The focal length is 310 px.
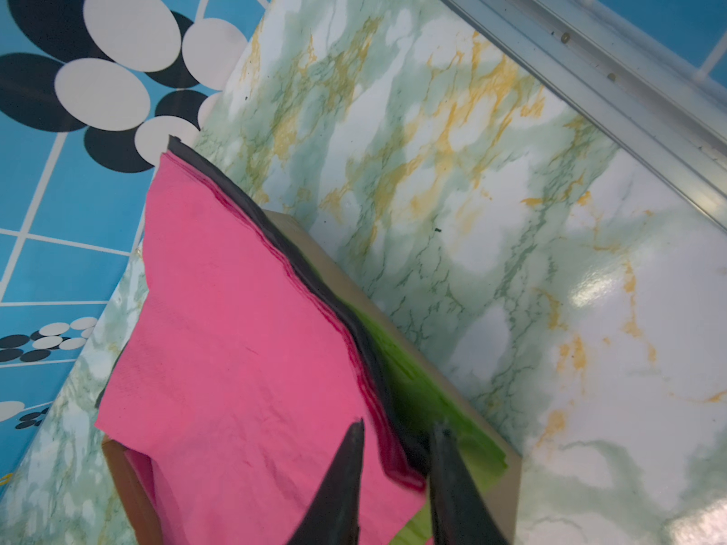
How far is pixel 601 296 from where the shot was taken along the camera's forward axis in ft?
0.42

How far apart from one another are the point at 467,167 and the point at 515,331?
8.4cm

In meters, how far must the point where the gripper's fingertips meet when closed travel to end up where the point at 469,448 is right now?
0.03

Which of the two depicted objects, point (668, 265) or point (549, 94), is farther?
point (549, 94)

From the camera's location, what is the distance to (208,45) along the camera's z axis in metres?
0.27

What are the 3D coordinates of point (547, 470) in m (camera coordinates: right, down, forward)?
(0.088, 0.089, 0.140)

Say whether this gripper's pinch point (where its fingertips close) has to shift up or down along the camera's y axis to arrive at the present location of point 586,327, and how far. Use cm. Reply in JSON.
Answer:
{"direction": "up", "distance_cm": 2.4}

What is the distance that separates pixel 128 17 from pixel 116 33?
0.047 feet

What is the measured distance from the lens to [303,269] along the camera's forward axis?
127 millimetres

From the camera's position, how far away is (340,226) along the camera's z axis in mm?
203

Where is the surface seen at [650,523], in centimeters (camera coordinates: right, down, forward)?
(12.2, 10.0, 11.9)

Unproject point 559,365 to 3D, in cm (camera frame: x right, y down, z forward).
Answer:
(9.3, 4.1, 13.7)

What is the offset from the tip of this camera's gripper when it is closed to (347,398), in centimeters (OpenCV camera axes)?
(-1.5, 0.2, 3.5)

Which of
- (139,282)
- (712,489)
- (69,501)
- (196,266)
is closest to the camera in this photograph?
(712,489)

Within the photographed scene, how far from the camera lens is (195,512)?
0.21m

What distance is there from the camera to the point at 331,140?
20.7cm

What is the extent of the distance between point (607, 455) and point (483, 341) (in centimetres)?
6.9

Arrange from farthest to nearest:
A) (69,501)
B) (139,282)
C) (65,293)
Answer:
(69,501)
(65,293)
(139,282)

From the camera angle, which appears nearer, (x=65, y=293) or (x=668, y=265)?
(x=668, y=265)

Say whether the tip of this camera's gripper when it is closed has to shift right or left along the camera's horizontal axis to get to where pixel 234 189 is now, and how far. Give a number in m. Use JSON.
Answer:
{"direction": "left", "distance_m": 0.070}

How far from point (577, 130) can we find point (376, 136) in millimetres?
109

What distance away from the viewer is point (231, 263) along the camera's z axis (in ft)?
0.53

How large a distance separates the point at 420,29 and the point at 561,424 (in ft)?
0.70

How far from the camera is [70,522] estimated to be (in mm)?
421

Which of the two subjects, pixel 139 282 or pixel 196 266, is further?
pixel 139 282

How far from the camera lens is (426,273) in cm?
17.1

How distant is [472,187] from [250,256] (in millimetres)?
117
